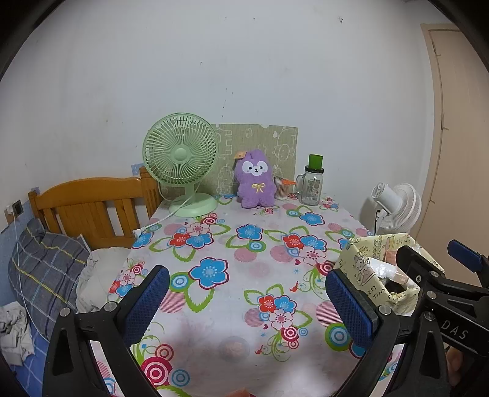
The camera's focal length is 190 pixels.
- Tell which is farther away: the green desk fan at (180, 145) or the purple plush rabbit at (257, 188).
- I'd go with the purple plush rabbit.
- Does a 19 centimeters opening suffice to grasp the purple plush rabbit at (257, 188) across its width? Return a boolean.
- True
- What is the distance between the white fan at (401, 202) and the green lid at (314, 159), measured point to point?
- Around 53.3 centimeters.
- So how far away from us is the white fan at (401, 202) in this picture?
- 68.5 centimeters, roughly.
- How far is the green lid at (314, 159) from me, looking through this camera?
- I'd say 62.0 centimeters.
